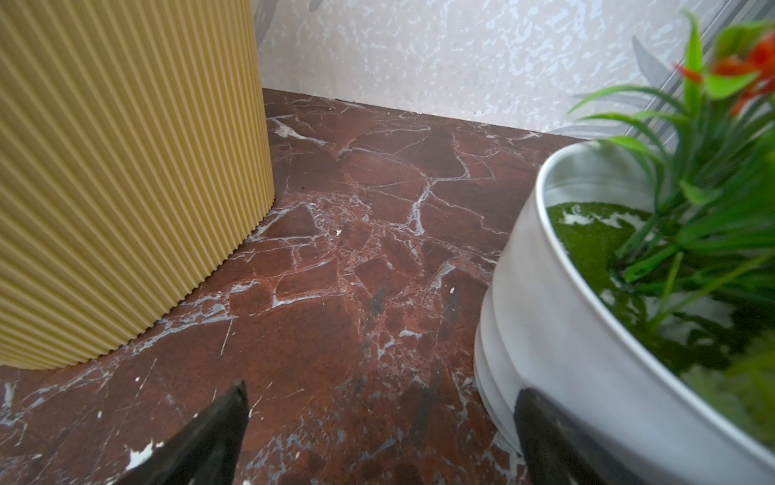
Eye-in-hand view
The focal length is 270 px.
Which way is the white plant pot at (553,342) from the gripper, left or right?
right
Tell me the distance between the camera and the white plant pot. Round it. Spell it out.
eight centimetres
